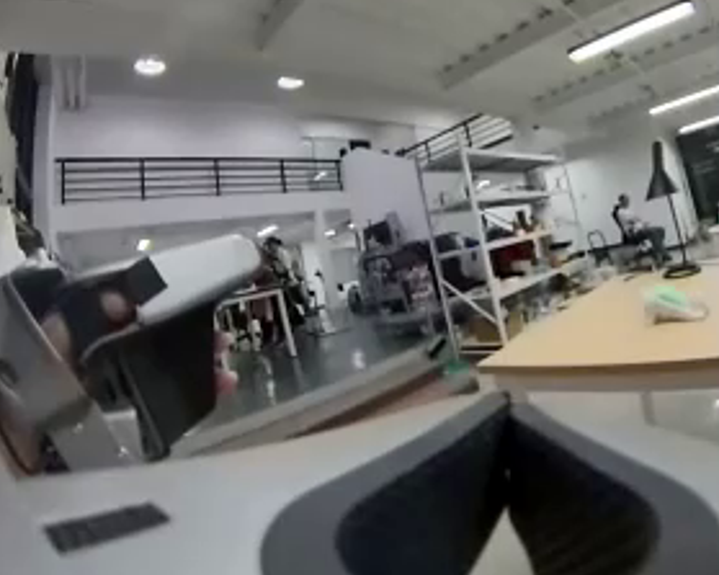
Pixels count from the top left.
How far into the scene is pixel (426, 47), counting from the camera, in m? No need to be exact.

3.25 metres.

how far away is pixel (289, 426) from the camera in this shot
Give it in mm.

About 2759 millimetres from the camera.

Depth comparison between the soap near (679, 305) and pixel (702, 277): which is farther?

Pixel (702, 277) sits farther back.

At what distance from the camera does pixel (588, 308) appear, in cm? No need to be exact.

Approximately 112 centimetres.

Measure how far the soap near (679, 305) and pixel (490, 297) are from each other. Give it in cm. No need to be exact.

About 267 centimetres.

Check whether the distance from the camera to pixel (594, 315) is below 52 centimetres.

no

